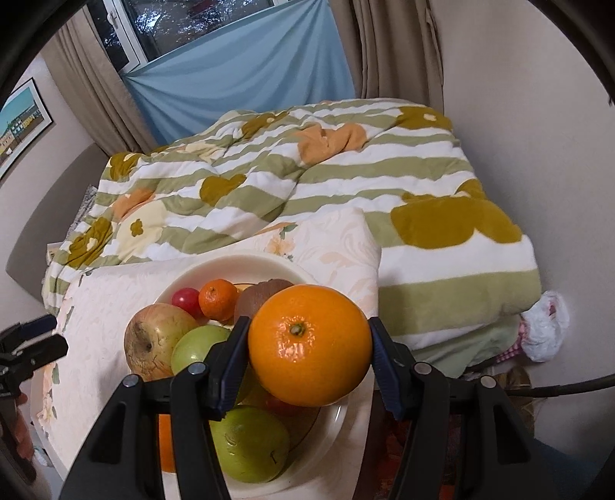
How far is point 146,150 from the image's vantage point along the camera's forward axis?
116.4cm

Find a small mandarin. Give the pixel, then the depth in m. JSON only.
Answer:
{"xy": [217, 300], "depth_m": 0.180}

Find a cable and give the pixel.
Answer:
(557, 388)

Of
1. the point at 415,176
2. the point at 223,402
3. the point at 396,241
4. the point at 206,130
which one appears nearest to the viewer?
the point at 223,402

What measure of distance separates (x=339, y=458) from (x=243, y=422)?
67mm

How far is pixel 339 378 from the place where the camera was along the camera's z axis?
86 mm

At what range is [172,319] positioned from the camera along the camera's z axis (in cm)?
14.5

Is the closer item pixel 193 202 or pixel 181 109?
pixel 193 202

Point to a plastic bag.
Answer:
(546, 327)

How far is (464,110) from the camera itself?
2.018ft

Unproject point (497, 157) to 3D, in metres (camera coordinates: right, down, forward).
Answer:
(0.596, -0.331, 0.507)

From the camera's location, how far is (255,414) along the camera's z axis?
11.2 centimetres

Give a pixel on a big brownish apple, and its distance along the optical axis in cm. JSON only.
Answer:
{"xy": [153, 338], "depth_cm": 13.3}

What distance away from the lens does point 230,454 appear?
9.2cm

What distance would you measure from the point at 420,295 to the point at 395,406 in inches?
10.57

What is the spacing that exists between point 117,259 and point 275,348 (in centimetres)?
89.0

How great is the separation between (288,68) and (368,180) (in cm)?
97.7

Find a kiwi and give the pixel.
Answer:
[261, 296]

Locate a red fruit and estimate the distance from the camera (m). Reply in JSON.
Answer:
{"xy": [184, 302], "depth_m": 0.189}

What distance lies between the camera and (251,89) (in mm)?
1055

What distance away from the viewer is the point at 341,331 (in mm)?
92

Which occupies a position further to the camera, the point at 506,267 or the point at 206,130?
the point at 206,130

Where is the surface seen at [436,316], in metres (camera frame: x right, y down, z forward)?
(0.178, 0.074, 0.290)
